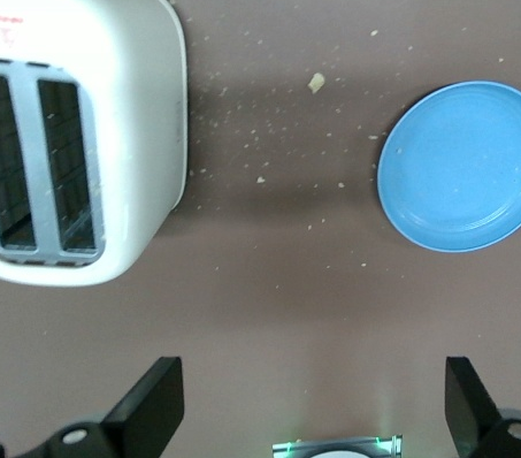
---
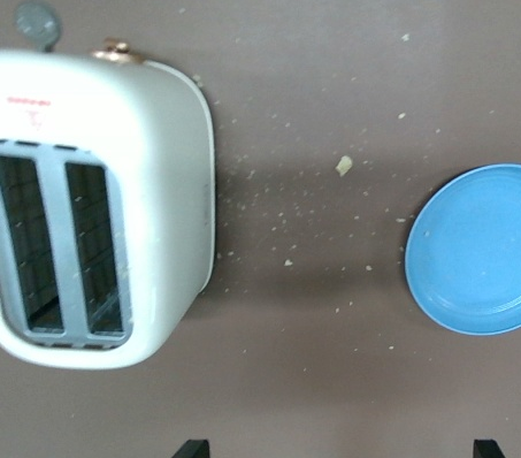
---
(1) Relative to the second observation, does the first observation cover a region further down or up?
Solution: down
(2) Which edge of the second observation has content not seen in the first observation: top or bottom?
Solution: top
